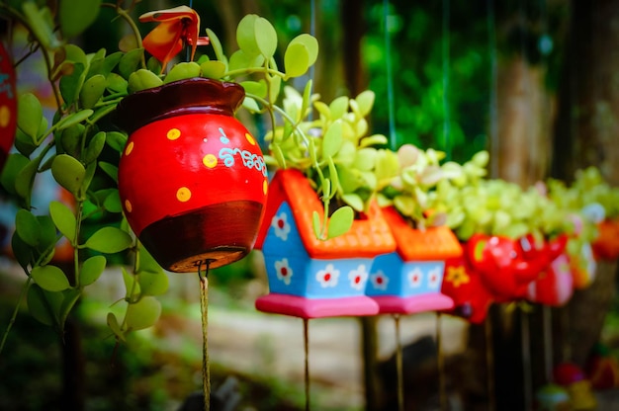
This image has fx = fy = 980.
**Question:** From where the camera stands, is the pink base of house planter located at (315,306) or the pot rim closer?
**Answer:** The pot rim

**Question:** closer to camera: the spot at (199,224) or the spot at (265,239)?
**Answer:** The spot at (199,224)

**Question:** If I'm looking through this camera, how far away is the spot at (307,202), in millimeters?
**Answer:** About 726 mm

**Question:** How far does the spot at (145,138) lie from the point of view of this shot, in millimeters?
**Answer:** About 605 mm

